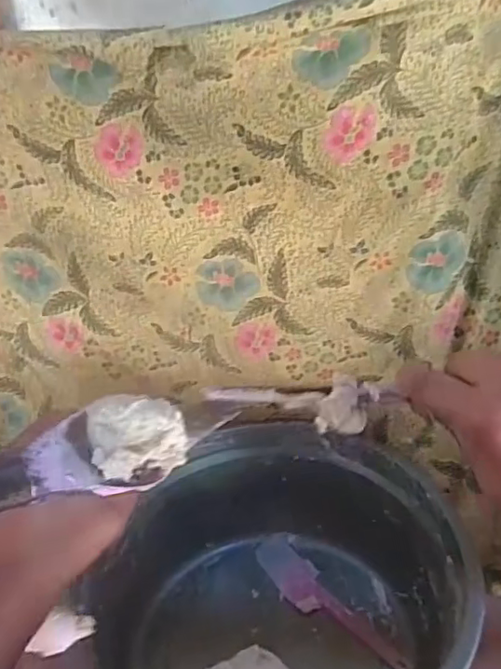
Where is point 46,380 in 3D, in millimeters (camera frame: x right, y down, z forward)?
(-262, 58, 731)

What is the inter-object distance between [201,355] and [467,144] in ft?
1.25

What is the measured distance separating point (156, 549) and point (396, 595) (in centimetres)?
31.5

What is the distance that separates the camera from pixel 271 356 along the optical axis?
0.70m

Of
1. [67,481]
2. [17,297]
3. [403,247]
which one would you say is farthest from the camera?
[17,297]

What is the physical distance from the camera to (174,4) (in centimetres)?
57.8

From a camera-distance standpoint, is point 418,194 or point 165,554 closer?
point 418,194

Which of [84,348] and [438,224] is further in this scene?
[84,348]

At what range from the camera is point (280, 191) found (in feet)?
1.93

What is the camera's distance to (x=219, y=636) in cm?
69.2

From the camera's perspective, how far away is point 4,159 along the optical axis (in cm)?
61.1

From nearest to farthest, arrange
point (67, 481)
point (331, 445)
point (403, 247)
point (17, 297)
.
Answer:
point (67, 481), point (403, 247), point (17, 297), point (331, 445)

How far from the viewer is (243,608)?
2.365 ft

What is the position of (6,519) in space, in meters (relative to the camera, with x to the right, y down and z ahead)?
(-0.147, 0.111, 0.347)

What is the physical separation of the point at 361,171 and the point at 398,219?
0.06 meters

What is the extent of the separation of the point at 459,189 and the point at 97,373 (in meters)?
0.48

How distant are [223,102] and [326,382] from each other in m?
0.36

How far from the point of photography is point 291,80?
54.5cm

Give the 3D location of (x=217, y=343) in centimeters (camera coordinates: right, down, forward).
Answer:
(-4.1, 1.0, 69.8)

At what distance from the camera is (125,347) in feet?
2.32

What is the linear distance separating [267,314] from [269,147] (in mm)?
194

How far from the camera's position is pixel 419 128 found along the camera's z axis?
0.55 m

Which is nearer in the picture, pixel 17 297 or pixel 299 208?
pixel 299 208
